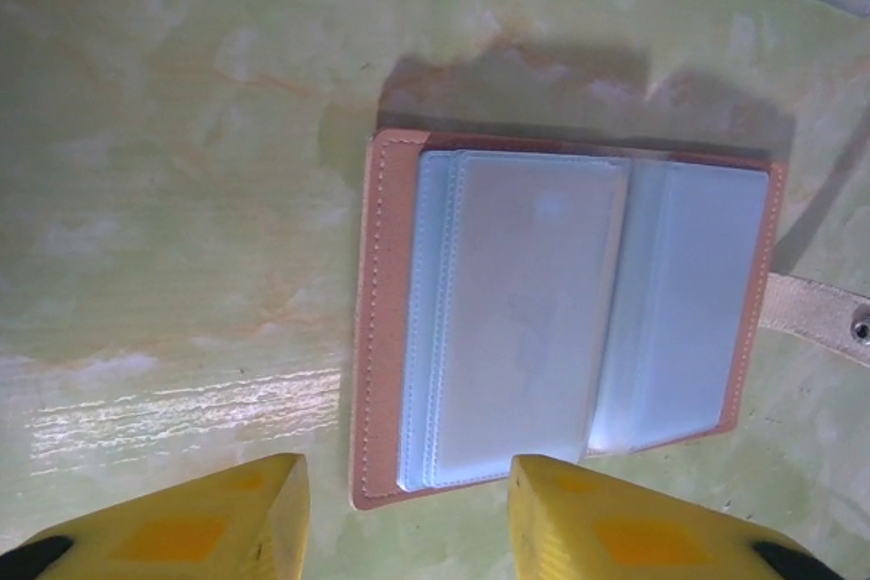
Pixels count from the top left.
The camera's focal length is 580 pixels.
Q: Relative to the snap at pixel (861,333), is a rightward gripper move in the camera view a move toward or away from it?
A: toward
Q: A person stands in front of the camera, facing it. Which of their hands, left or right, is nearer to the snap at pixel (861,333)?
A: left
